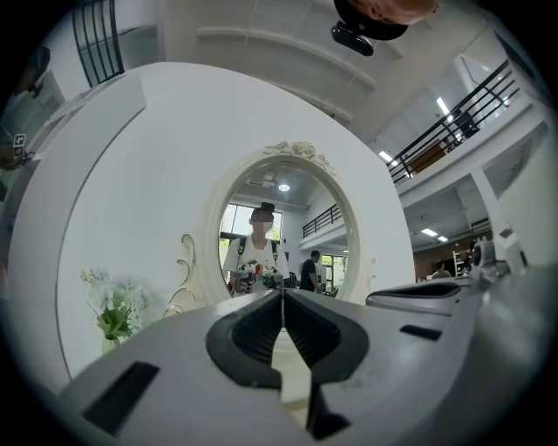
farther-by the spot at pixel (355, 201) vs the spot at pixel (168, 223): 0.212m.
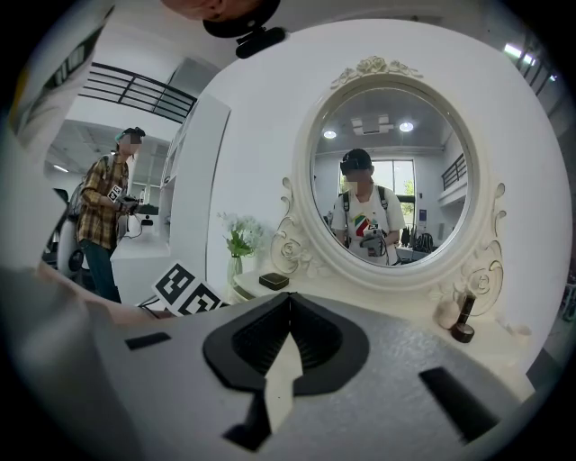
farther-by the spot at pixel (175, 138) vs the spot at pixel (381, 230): 0.692m.
